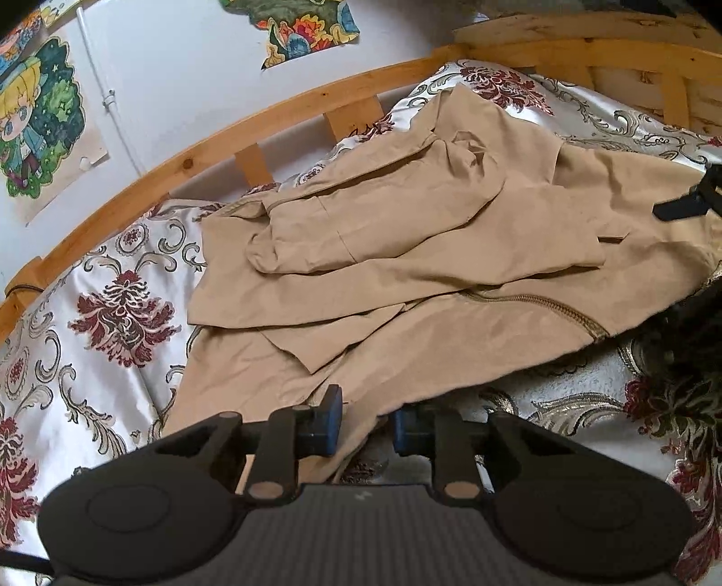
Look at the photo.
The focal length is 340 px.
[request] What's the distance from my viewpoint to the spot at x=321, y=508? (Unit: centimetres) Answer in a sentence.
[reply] From where the picture was taken, the spot at x=321, y=508 is about 5.5cm away.
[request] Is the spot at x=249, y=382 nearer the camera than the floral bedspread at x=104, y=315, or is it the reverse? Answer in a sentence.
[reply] Of the floral bedspread at x=104, y=315 and the spot at x=249, y=382, the one nearer the lens is the spot at x=249, y=382.
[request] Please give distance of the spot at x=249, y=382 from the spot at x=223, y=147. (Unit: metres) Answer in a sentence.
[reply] The distance separating the spot at x=249, y=382 and the spot at x=223, y=147 is roughly 0.466m.
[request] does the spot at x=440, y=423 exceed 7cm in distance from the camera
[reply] yes
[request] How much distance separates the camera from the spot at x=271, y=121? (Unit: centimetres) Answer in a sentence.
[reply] The spot at x=271, y=121 lies at roughly 53.0cm from the camera.
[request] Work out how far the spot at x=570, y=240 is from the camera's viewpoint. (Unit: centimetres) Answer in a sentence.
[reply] Looking through the camera, the spot at x=570, y=240 is about 25.8cm away.
